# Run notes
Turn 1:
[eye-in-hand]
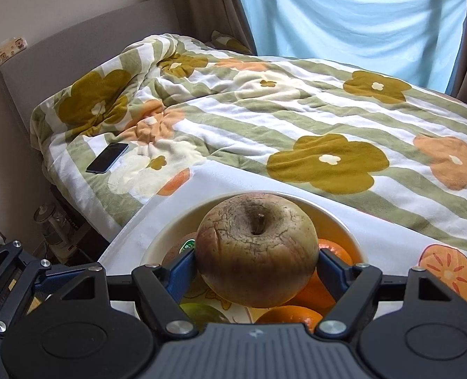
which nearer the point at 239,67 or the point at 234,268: the point at 234,268
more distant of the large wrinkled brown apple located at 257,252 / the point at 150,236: the point at 150,236
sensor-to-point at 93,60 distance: 96.1 cm
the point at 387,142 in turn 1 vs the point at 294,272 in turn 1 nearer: the point at 294,272 in turn 1
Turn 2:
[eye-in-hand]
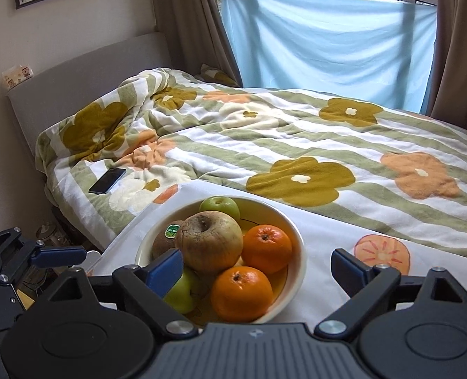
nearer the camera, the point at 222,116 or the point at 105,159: the point at 105,159
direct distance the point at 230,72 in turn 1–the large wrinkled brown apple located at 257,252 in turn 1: 101.7 cm
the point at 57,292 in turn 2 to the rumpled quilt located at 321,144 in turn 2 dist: 90.0 cm
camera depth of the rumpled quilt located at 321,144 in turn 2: 86.7 cm
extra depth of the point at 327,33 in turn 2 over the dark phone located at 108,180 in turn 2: 39.5 cm
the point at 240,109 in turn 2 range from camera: 110.3 cm
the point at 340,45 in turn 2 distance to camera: 123.2 cm
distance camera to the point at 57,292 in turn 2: 6.5 cm
